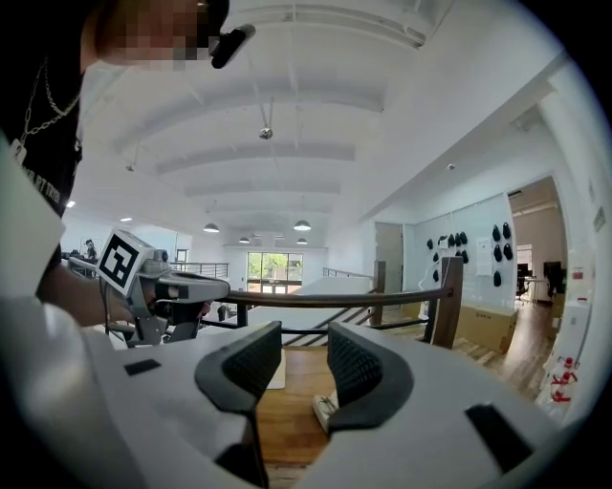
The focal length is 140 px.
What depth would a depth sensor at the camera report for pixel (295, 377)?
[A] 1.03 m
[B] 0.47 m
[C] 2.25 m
[B]
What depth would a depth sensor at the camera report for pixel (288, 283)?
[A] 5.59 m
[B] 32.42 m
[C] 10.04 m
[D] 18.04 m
[A]
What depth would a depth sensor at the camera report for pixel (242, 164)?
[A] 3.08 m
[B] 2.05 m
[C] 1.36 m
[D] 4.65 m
[A]
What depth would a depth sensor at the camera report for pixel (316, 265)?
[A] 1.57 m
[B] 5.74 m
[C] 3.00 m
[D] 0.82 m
[B]
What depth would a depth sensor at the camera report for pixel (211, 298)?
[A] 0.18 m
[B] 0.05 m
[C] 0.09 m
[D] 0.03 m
[A]
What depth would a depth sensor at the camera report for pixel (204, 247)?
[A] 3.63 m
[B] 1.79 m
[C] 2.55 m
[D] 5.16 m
[D]
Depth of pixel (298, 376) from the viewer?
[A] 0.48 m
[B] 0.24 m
[A]
